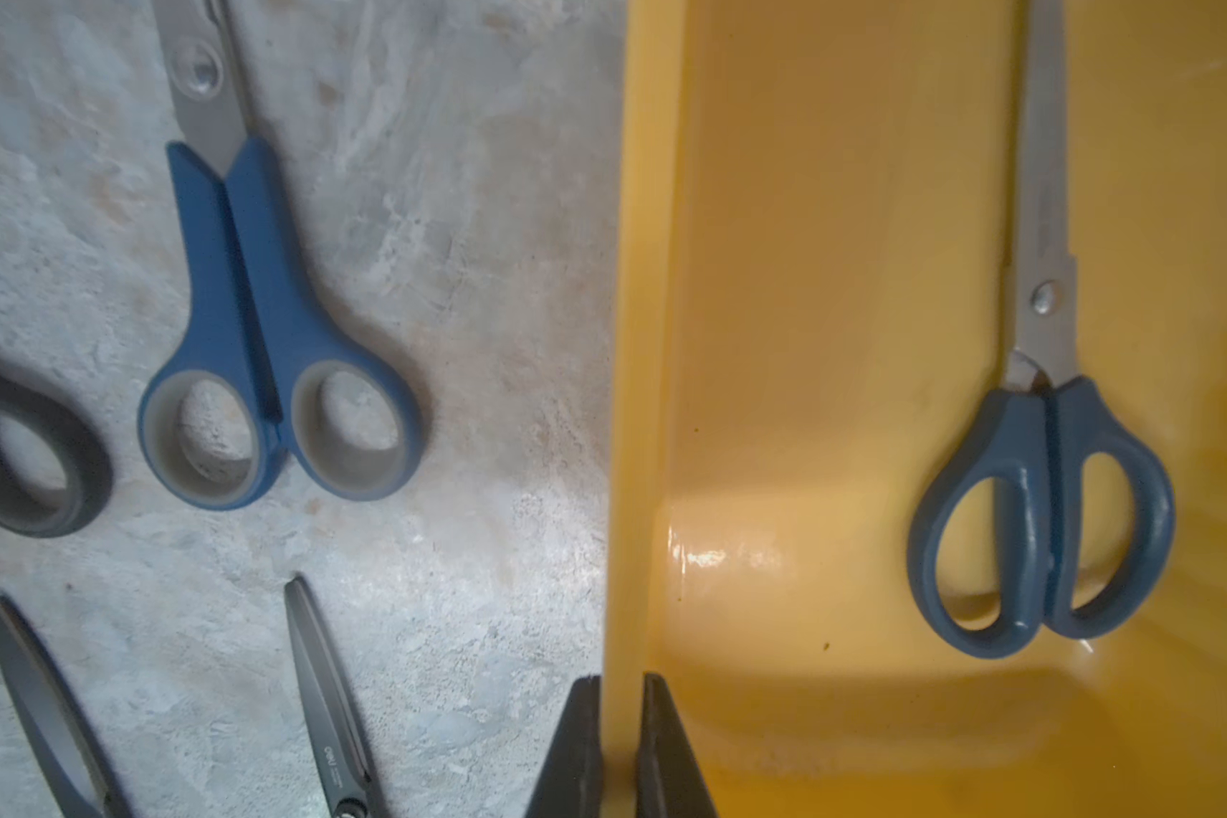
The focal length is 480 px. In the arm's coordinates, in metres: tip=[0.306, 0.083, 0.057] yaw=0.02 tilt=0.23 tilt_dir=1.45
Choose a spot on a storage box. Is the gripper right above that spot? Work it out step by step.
Storage box: pixel (805, 302)
Spot straight below the gripper: (625, 683)
Offset right in the picture ≈ 0.045 m
Offset up in the picture ≈ 0.067 m
Picture right, in the arm's axes = (cos(yaw), sin(yaw)) = (cos(0.02), sin(0.02)) = (1.000, 0.020)
Picture up, in the arm's axes = (-sin(yaw), cos(yaw)) = (-0.020, 1.000)
Move = offset right * picture right + offset up * picture up = 0.045 * (1.000, 0.020) + 0.067 * (-0.020, 1.000) = (0.044, 0.068) m
New position = tip + move = (0.306, 0.083) + (0.044, 0.068) = (0.350, 0.151) m
Length of the move = sqrt(0.044^2 + 0.068^2) = 0.081 m
Lined up (within 0.02 m)? 0.081 >= 0.02, so no
